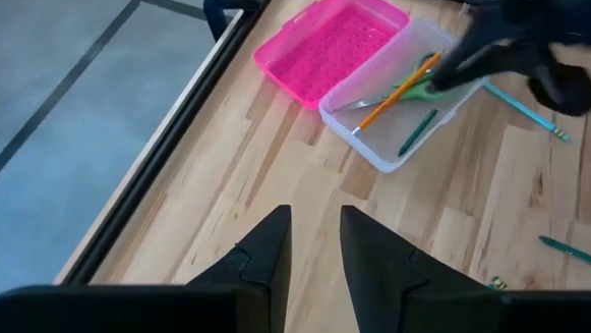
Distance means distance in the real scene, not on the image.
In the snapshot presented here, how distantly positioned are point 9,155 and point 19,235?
415mm

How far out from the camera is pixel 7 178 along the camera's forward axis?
56.06 inches

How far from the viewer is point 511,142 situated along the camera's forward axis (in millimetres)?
433

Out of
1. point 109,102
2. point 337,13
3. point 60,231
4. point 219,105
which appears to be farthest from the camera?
point 109,102

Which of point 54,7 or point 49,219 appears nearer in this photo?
point 49,219

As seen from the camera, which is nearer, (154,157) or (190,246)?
(190,246)

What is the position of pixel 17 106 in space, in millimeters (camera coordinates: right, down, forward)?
(-1374, -297, 1586)

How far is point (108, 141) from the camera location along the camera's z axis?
1.464m

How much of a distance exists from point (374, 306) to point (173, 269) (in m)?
0.375

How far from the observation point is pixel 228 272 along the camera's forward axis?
63mm

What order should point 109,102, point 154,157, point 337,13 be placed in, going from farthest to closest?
1. point 109,102
2. point 337,13
3. point 154,157

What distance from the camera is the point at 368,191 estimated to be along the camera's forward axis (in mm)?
419

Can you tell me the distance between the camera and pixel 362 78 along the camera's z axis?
1.590 feet

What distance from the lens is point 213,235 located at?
1.351 feet

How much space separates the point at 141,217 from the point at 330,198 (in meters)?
0.247

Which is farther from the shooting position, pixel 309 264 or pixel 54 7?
pixel 54 7

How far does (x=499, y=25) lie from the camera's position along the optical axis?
278 mm

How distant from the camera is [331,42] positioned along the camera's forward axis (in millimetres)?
523

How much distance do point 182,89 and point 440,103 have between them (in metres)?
1.347

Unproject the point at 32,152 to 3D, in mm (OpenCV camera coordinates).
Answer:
(-1208, -65, 1472)

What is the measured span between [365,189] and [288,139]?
0.126 m

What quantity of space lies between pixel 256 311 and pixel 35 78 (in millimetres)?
2134

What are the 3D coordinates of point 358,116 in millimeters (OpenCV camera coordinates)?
(88, -70, 463)
